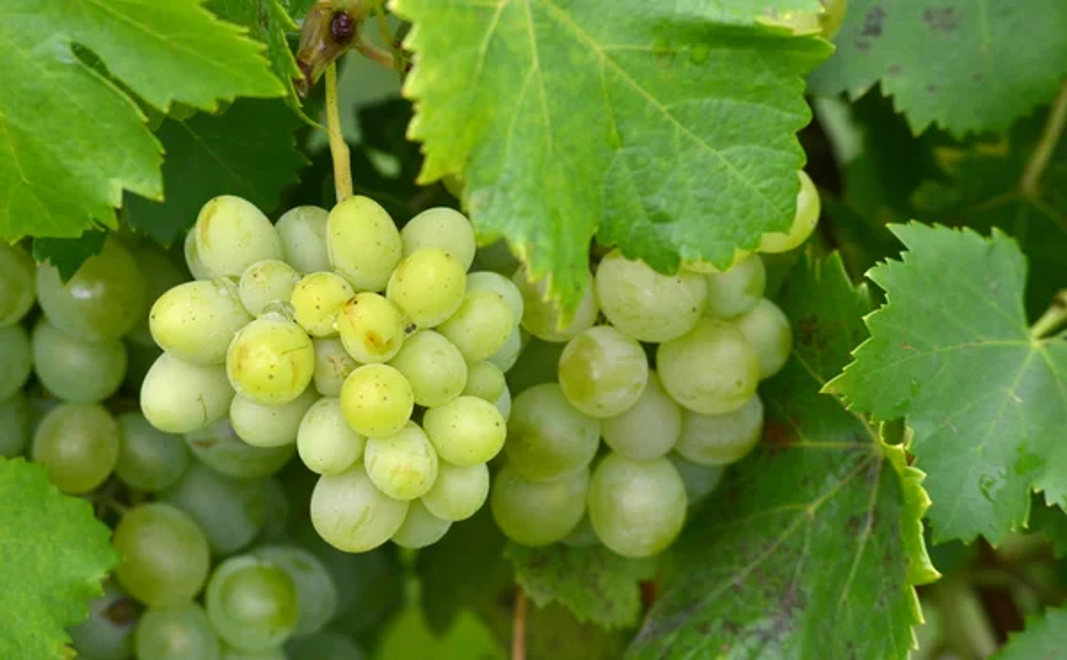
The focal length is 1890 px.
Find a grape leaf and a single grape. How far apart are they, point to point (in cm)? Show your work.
Grape leaf: pixel (221, 164), depth ≈ 39.2 cm
Single grape: pixel (95, 296), depth ≈ 37.9 cm
Difference in the image plane ≈ 3.6 cm
Depth difference = 39.2 − 37.9 = 1.3 cm
Total distance = √(difference in the image plane² + depth difference²) = √(3.6² + 1.3²) = 3.8 cm
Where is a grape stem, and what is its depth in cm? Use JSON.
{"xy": [336, 137], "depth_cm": 34.6}
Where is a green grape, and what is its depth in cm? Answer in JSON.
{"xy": [649, 299], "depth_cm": 36.7}
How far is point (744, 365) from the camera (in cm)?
37.9
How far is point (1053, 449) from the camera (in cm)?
38.0
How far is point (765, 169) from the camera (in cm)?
35.1
